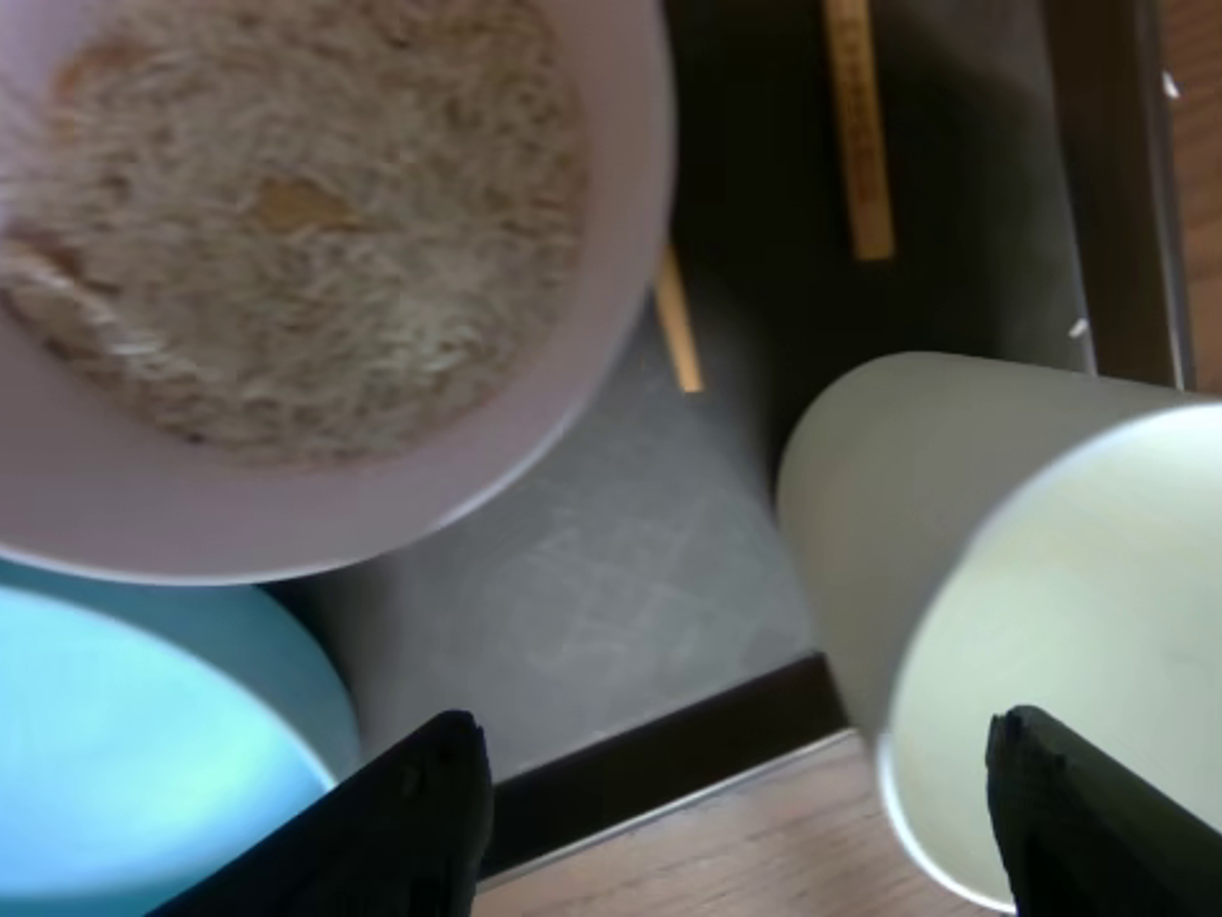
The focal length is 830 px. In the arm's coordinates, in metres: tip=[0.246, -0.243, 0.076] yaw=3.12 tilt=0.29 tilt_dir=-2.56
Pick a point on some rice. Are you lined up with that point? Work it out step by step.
Rice: at (286, 177)
Going straight down, the gripper lands at: (631, 514)
Gap right in the picture: about -0.054 m
Gap up in the picture: about 0.065 m
Picture right, in the arm's axes = (cos(yaw), sin(yaw)) = (cos(3.12), sin(3.12)) = (-1.000, 0.022)
Picture up, in the arm's axes = (-sin(yaw), cos(yaw)) = (-0.022, -1.000)
Move = gap right * picture right + gap up * picture up = -0.054 * (-1.000, 0.022) + 0.065 * (-0.022, -1.000) = (0.053, -0.066) m
New position = tip + move = (0.246, -0.243) + (0.053, -0.066) = (0.299, -0.309) m
Length of the move = sqrt(0.053^2 + (-0.066)^2) = 0.085 m
Lined up (within 0.02 m)? 0.085 >= 0.02, so no
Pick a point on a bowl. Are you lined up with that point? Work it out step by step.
Bowl: at (54, 482)
Going straight down, the gripper lands at: (631, 514)
Gap right in the picture: about -0.085 m
Gap up in the picture: about 0.023 m
Picture right, in the arm's axes = (cos(yaw), sin(yaw)) = (cos(3.12), sin(3.12)) = (-1.000, 0.022)
Picture up, in the arm's axes = (-sin(yaw), cos(yaw)) = (-0.022, -1.000)
Move = gap right * picture right + gap up * picture up = -0.085 * (-1.000, 0.022) + 0.023 * (-0.022, -1.000) = (0.084, -0.025) m
New position = tip + move = (0.246, -0.243) + (0.084, -0.025) = (0.330, -0.268) m
Length of the move = sqrt(0.084^2 + (-0.025)^2) = 0.088 m
Lined up (within 0.02 m)? 0.088 >= 0.02, so no
